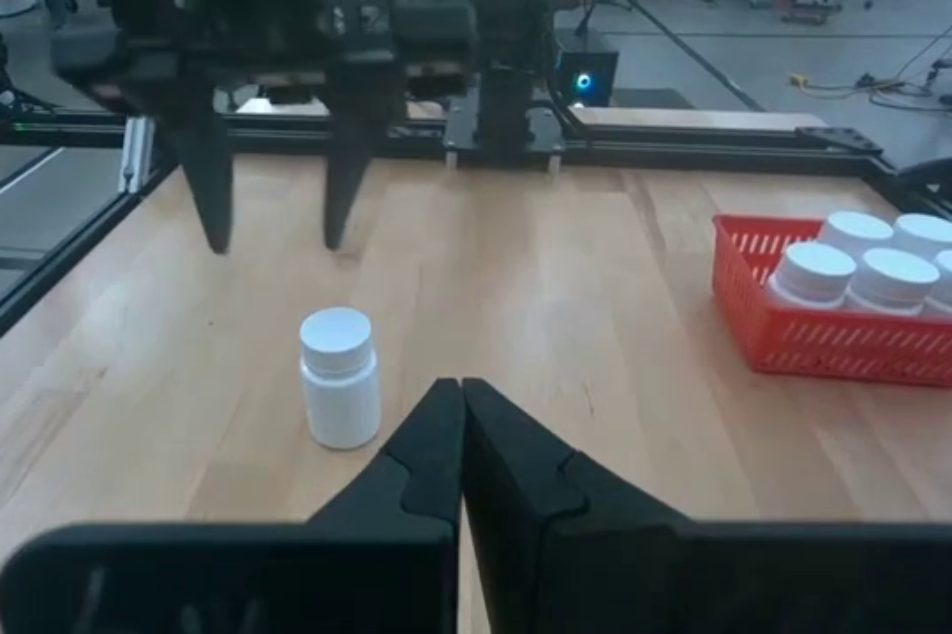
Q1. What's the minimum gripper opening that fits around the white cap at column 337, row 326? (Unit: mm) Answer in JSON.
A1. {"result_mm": 33}

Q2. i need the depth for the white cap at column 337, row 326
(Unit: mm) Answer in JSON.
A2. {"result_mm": 291}

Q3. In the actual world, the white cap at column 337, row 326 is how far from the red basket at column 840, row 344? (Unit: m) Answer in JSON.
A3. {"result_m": 0.288}

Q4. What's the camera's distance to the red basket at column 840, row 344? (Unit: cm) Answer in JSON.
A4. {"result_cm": 33.0}

